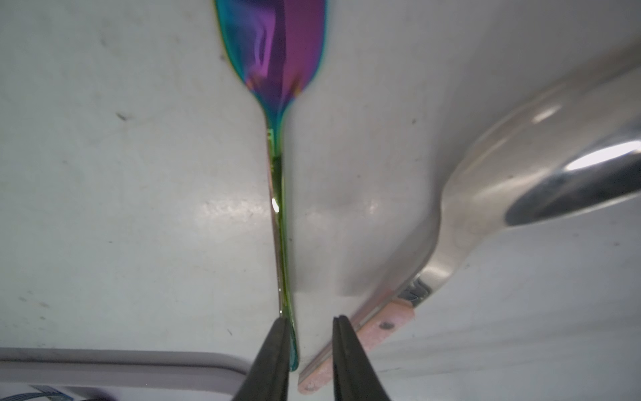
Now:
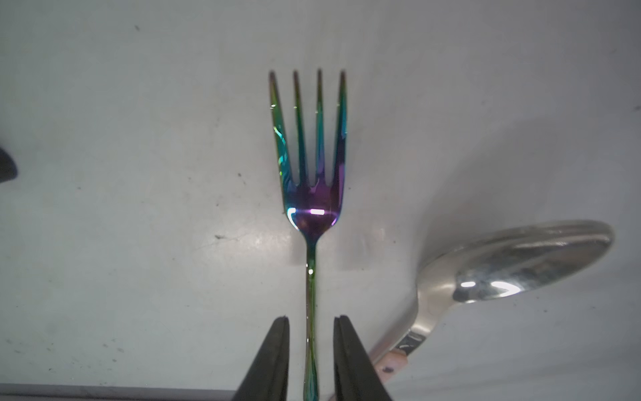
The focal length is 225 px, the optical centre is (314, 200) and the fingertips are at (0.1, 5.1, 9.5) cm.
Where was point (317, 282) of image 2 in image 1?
[288, 201]
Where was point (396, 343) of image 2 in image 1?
[401, 290]
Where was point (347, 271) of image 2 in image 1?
[335, 180]
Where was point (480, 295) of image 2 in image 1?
[550, 212]
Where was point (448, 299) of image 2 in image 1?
[493, 221]
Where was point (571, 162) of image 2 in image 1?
out of view
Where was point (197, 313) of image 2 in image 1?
[127, 254]
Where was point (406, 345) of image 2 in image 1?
[413, 295]
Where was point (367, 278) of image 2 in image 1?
[366, 191]
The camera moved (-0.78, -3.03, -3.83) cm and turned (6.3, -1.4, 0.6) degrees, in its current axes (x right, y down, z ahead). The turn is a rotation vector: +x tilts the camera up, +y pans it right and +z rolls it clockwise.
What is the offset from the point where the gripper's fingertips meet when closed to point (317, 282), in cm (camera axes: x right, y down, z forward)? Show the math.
Match in image 1: (288, 201)
Lens distortion: small, but non-square pixels can throw off triangulation
Depth by eye ~ 11.3 cm
Right of the camera ~ 0.1 cm
Down from the camera ~ 3.8 cm
From the fingertips = (right, down, depth) - fingertips = (0.1, 3.8, 11.3) - (0.1, 5.1, 9.5) = (0.0, -1.3, 1.8) cm
Would the fingertips close on that exact spot? no
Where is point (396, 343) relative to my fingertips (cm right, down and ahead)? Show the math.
Match in image 1: (401, 290)
Lens distortion: small, but non-square pixels can throw off triangulation
Depth by eye ~ 13.1 cm
Right of the camera ~ 4.8 cm
Down from the camera ~ 7.8 cm
From the fingertips = (right, down, depth) - fingertips = (4.8, 7.8, 13.1) - (0.1, 5.1, 9.5) = (4.7, 2.7, 3.6) cm
Would the fingertips close on that exact spot? no
